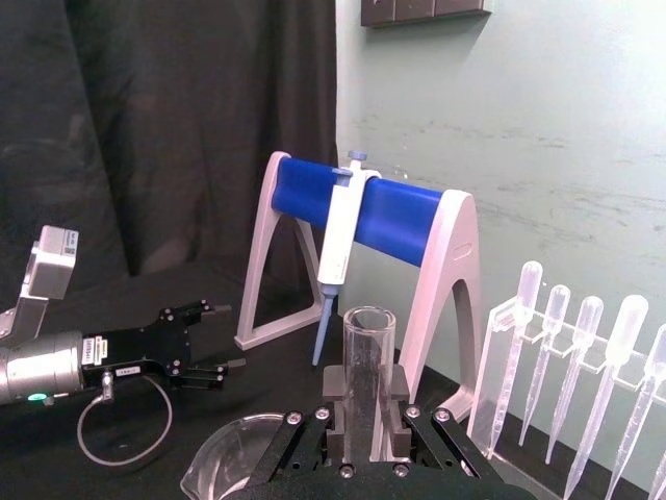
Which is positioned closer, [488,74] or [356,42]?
[488,74]

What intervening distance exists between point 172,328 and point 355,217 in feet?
0.742

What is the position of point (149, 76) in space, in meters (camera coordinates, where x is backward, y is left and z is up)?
(-0.719, 0.324, 0.308)

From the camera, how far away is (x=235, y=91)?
813 millimetres

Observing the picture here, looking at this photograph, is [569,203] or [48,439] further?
[569,203]

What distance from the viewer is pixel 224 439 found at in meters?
0.303

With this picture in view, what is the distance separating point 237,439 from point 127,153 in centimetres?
61.6

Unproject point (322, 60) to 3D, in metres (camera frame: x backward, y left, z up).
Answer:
(-0.860, 0.021, 0.400)

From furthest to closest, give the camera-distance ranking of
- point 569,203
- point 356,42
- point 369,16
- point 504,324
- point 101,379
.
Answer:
point 356,42
point 369,16
point 569,203
point 101,379
point 504,324

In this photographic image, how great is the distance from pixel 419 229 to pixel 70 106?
606mm

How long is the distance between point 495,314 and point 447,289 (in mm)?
48

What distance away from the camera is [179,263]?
0.879m

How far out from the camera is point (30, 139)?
2.075 ft

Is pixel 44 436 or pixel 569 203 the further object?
pixel 569 203

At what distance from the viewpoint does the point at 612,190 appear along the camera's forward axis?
603 millimetres

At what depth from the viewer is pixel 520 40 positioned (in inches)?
25.10

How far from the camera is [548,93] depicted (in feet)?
2.064

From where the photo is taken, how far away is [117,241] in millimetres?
774

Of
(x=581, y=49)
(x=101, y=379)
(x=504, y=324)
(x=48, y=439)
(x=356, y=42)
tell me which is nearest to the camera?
(x=504, y=324)

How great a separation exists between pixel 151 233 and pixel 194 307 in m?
0.422

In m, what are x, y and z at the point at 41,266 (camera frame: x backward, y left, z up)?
(-0.288, 0.207, -0.011)

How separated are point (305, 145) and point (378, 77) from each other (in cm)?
21.1

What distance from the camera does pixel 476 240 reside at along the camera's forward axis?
1.225 feet
